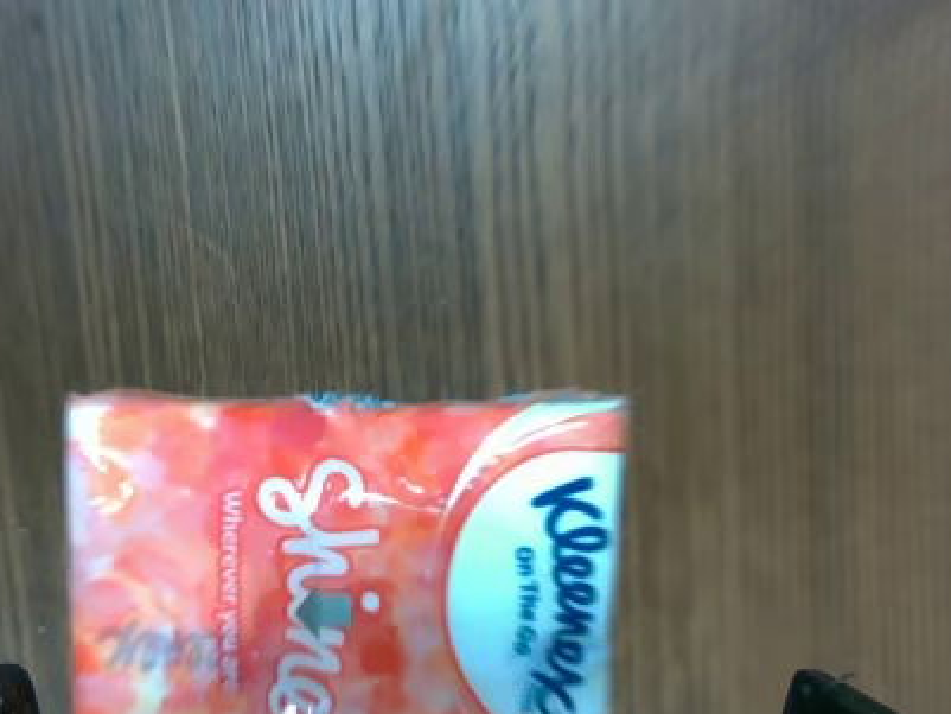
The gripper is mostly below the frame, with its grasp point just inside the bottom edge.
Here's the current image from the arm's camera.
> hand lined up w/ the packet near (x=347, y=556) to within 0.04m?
Yes
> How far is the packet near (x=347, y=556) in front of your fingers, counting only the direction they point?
About 0.7cm, forward only.
